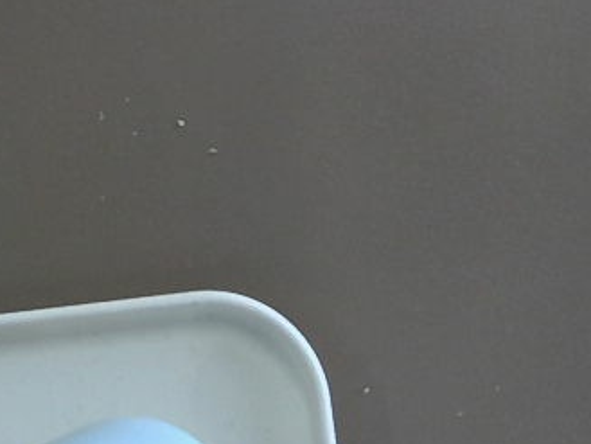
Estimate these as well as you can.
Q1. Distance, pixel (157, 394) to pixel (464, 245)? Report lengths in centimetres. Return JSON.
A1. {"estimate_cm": 10.2}

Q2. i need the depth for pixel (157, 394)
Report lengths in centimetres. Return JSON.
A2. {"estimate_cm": 25.1}

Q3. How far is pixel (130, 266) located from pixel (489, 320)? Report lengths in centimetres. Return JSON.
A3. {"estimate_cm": 10.8}

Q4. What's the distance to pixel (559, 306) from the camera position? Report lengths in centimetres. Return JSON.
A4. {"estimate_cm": 25.4}

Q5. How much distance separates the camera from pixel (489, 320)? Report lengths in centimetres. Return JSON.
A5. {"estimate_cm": 25.4}

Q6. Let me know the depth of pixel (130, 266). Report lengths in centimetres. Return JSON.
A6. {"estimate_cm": 25.3}

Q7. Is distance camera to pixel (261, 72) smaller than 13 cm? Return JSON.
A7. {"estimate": false}

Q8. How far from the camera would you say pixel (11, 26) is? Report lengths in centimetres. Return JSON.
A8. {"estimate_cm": 25.2}

